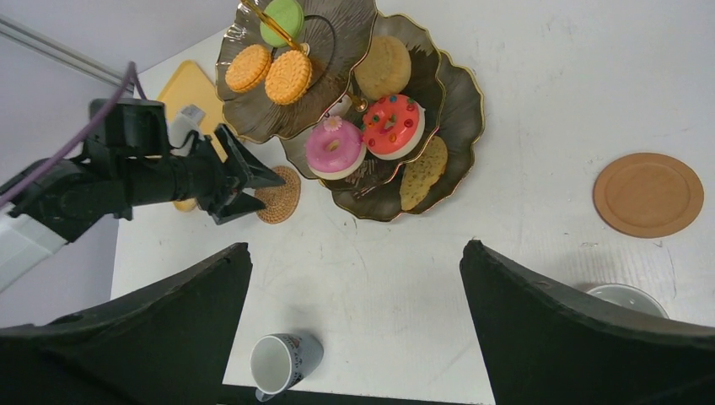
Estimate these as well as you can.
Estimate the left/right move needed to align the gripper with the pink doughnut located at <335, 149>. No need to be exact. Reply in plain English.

My estimate is 1 inch to the left.

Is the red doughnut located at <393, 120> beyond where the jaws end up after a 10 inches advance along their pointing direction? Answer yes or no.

No.

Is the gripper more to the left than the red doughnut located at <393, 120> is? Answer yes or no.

Yes.

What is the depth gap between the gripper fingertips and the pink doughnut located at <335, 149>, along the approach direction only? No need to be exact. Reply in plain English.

Around 8 inches forward.

